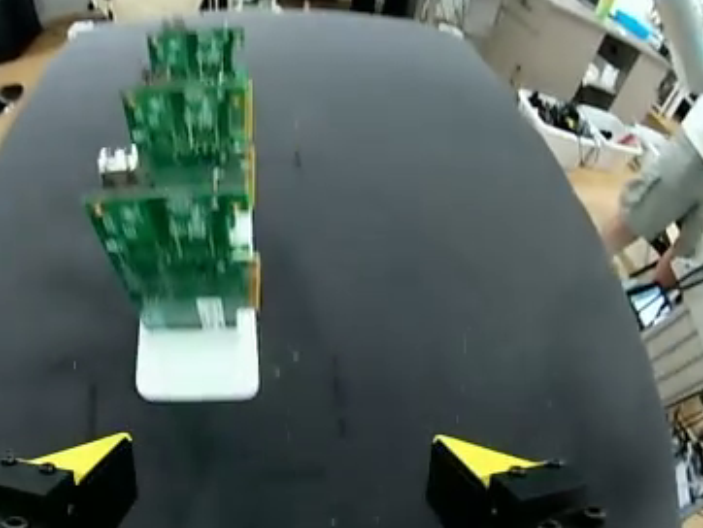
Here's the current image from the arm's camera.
Prompt: How far is the spot at (356, 103) from me, looking through this camera?
Response: Around 451 millimeters

Prompt: The spot at (494, 59) vs the spot at (490, 210), which is nearer the lens?
Response: The spot at (490, 210)

Prompt: The spot at (216, 393) — depth?
Response: Around 237 millimeters

Prompt: distance camera the spot at (618, 393)
Response: Around 303 millimeters

Prompt: What distance is the spot at (195, 332) from the camera at?
Response: Around 255 millimeters

Prompt: How far into the scene is the spot at (298, 327), counting from the camera?
Response: Around 279 millimeters

